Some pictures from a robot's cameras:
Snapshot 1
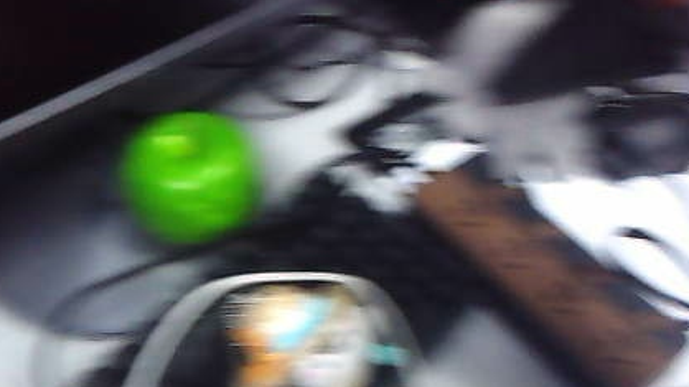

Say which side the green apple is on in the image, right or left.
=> Left.
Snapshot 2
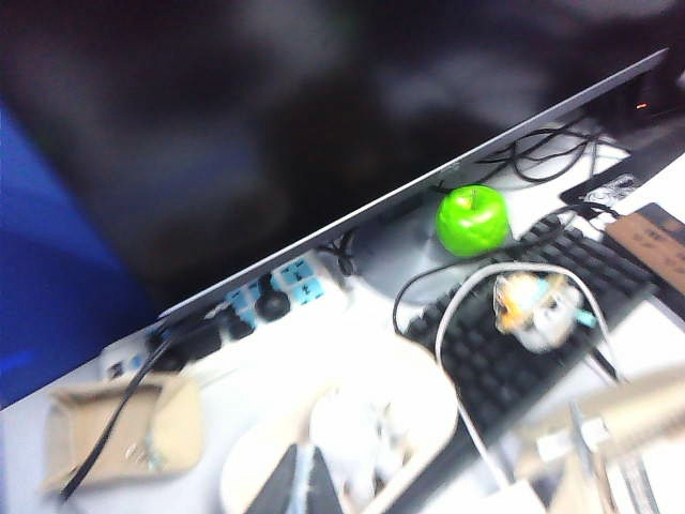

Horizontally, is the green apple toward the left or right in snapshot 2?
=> Right.
